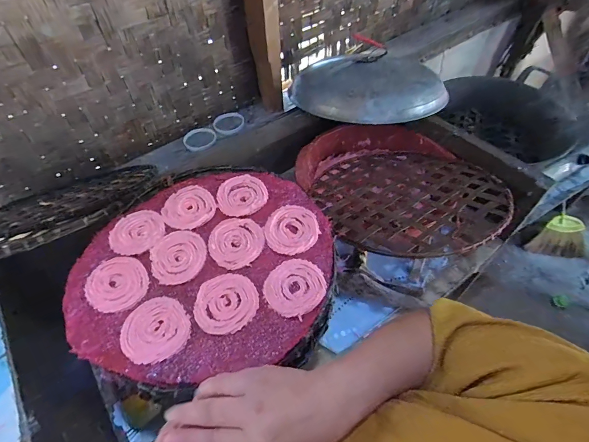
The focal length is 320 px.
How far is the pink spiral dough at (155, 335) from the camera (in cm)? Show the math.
Opposite edges: (120, 331), (191, 331)
Real size ≈ 9.0 cm
Size in the image = 191 − 120 = 71 px
Distance from the camera = focal length × real size ÷ size in the image = 320 × 9.0 ÷ 71 = 40.6 cm
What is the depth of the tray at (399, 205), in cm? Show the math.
Opposite edges: (307, 192), (513, 213)
Real size ≈ 43.4 cm
Size in the image = √((513 − 307)² + (213 − 192)²) = 207 px
Distance from the camera = focal length × real size ÷ size in the image = 320 × 43.4 ÷ 207 = 67.1 cm
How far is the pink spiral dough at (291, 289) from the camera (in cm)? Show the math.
Opposite edges: (317, 265), (273, 310)
Real size ≈ 8.4 cm
Size in the image = √((317 − 273)² + (310 − 265)²) = 63 px
Distance from the camera = focal length × real size ÷ size in the image = 320 × 8.4 ÷ 63 = 42.7 cm
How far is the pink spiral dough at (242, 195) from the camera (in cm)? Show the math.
Opposite edges: (216, 195), (268, 195)
Real size ≈ 8.6 cm
Size in the image = 268 − 216 = 52 px
Distance from the camera = focal length × real size ÷ size in the image = 320 × 8.6 ÷ 52 = 52.9 cm
